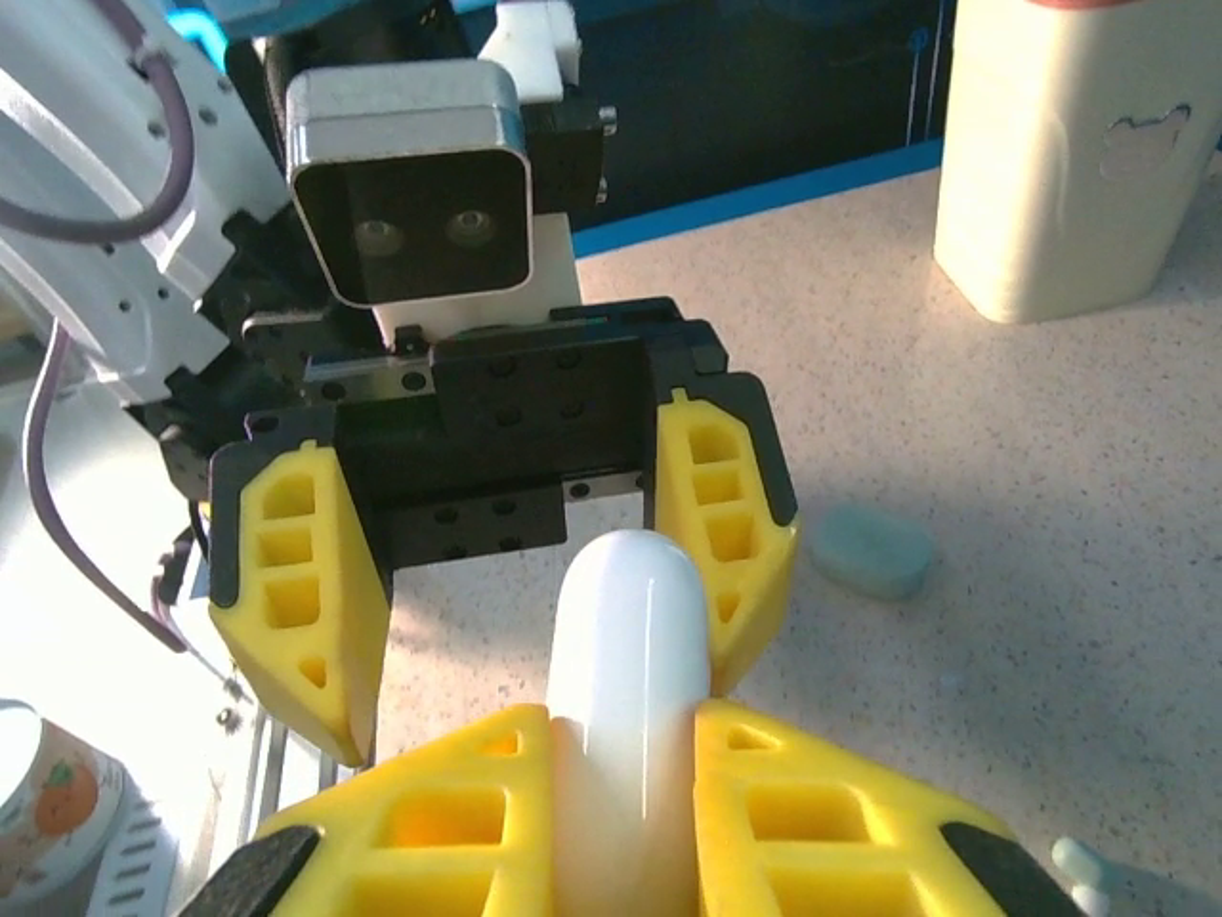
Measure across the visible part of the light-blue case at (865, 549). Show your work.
True size ≈ 4.7 cm
Edge pixels: (848, 589), (884, 509)
Size in the image = √((884 - 848)² + (589 - 509)²) = 88 px
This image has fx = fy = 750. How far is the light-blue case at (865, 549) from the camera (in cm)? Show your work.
Distance from the camera = focal length · true size / size in the image = 750 · 4.7 / 88 = 40.1 cm
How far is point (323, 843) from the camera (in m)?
0.060
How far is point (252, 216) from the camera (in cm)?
28.6
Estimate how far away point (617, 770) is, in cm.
8.4
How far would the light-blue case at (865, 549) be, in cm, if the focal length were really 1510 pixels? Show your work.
Distance from the camera = focal length · true size / size in the image = 1510 · 4.7 / 88 = 80.6 cm
